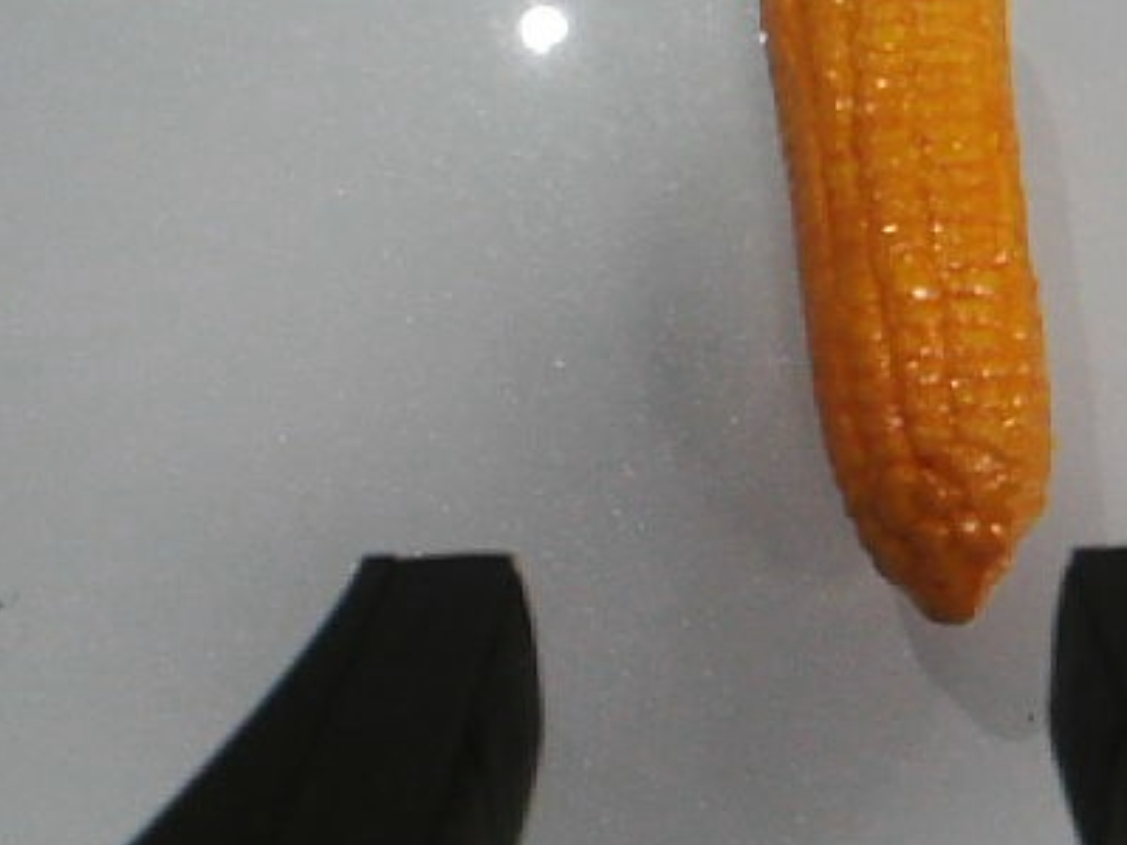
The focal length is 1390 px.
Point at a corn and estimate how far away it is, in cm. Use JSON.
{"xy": [910, 261], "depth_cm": 21.5}
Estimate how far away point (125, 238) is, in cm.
27.8
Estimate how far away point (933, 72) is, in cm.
22.5
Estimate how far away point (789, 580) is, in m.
0.244
